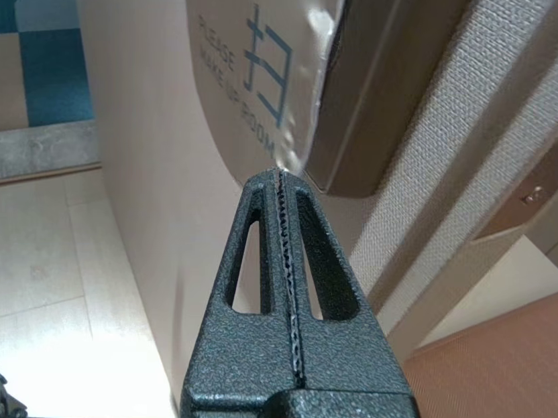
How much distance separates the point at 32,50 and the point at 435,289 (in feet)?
6.538

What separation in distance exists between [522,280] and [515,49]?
0.707 metres

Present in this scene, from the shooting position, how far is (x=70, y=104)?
58.94 inches

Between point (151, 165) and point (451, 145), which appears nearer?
point (451, 145)

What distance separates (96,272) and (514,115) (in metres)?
1.107

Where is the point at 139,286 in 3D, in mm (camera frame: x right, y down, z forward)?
(-324, 180, 978)

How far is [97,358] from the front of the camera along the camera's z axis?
3.051 feet

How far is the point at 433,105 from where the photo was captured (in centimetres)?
12.8

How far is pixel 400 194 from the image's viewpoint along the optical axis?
0.152 metres

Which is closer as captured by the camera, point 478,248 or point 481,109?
point 481,109

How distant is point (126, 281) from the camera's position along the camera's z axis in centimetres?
107.1

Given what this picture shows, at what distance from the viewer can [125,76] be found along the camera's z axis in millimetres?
556

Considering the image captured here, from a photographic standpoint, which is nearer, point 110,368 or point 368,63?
point 368,63

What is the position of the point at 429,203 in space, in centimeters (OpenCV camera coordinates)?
(4.8, -0.2, 14.5)

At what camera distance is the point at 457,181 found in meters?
0.138

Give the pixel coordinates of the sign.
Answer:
[239,66]

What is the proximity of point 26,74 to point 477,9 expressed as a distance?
6.101ft

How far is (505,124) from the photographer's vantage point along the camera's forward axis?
0.399ft
